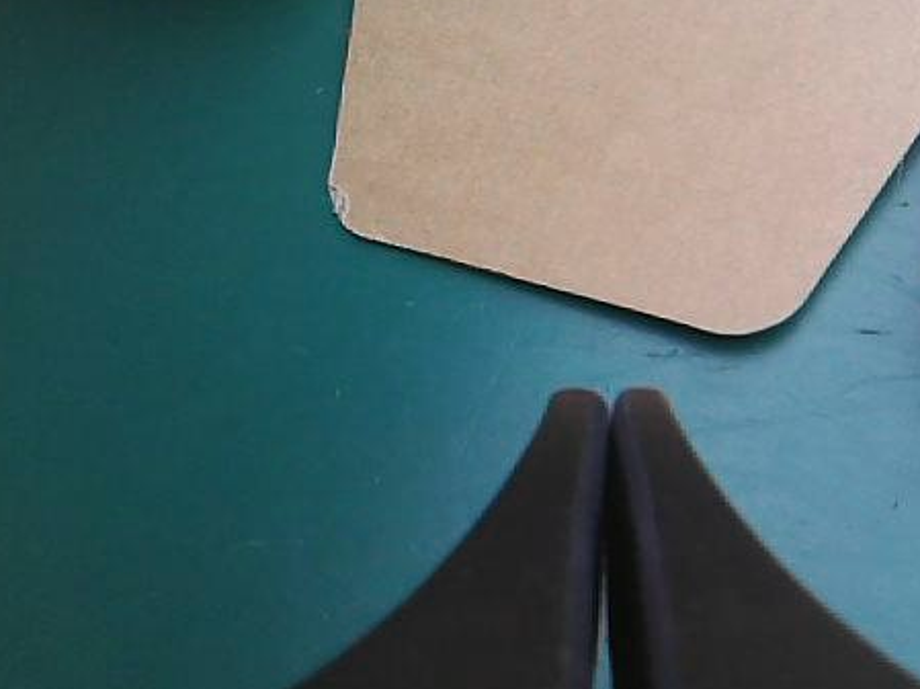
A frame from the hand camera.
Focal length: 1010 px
Would the hand remain short of the box located at (640,101) following a 70 millimetres forward move along its axis? Write 1 for yes and 0 for no.
Answer: 1
How far do the fingertips need to slide left or right to match up with the box located at (640,101), in millimetres? Answer in a sentence.
Answer: I need to move sideways to line up with the box located at (640,101), and the move is 10 millimetres to the right.
on the wrist cam picture how far up or down is the box located at (640,101) from where the fingers aim
Answer in millimetres. Answer in a sentence.
Answer: The up/down offset of the box located at (640,101) from the tool axis, in the gripper's frame, is 3 millimetres up.
